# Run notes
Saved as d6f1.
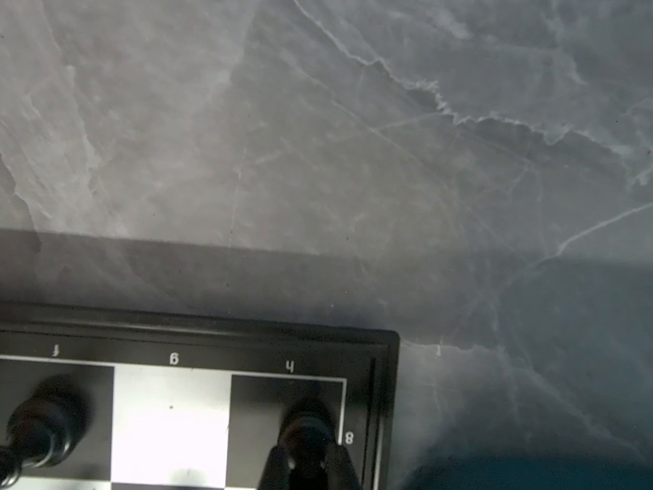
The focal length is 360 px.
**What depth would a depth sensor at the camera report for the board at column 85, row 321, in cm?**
The depth of the board at column 85, row 321 is 10.3 centimetres.

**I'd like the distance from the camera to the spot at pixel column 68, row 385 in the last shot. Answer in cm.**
The estimated depth of the spot at pixel column 68, row 385 in the last shot from the camera is 10.4 centimetres.

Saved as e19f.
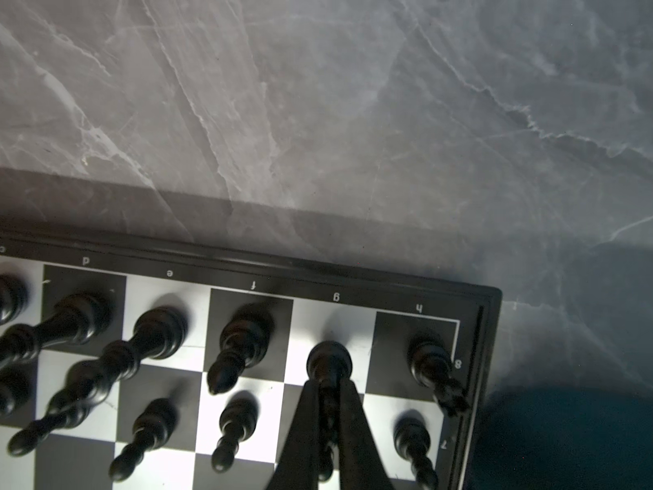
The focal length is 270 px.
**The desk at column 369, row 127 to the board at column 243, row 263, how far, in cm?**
Between the desk at column 369, row 127 and the board at column 243, row 263, the distance is 8.2 centimetres.

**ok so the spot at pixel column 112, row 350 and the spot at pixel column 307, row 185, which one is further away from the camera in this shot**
Between the spot at pixel column 307, row 185 and the spot at pixel column 112, row 350, the one that lies farther from the camera is the spot at pixel column 307, row 185.

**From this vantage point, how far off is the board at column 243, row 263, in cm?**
In camera coordinates, the board at column 243, row 263 has a depth of 11.5 centimetres.

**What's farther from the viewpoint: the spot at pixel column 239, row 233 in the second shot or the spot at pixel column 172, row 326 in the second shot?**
For the spot at pixel column 239, row 233 in the second shot versus the spot at pixel column 172, row 326 in the second shot, the deeper object is the spot at pixel column 239, row 233 in the second shot.

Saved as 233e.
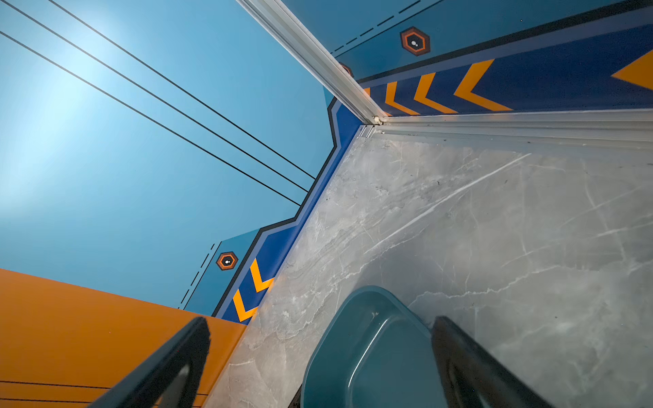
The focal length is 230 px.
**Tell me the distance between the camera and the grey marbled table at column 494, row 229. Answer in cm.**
From the viewpoint of this photo, the grey marbled table at column 494, row 229 is 23.8 centimetres away.

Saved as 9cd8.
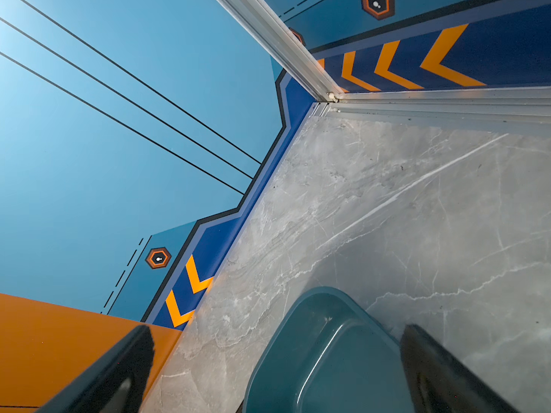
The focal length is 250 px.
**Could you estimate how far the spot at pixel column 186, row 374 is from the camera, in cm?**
The distance from the camera to the spot at pixel column 186, row 374 comes out to 47.6 centimetres.

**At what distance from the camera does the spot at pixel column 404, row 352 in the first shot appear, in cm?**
The estimated depth of the spot at pixel column 404, row 352 in the first shot from the camera is 13.4 centimetres.

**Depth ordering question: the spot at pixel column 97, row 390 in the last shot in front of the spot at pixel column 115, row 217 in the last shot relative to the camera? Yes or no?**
yes

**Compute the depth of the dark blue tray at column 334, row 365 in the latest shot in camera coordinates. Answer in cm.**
Relative to the camera, the dark blue tray at column 334, row 365 in the latest shot sits at a depth of 26.9 centimetres.

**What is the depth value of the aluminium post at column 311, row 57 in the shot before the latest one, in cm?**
The aluminium post at column 311, row 57 in the shot before the latest one is at a depth of 46.7 centimetres.

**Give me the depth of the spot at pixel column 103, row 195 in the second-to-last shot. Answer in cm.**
The picture puts the spot at pixel column 103, row 195 in the second-to-last shot at a depth of 40.8 centimetres.

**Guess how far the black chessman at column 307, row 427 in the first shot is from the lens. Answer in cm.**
Relative to the camera, the black chessman at column 307, row 427 in the first shot sits at a depth of 10.6 centimetres.

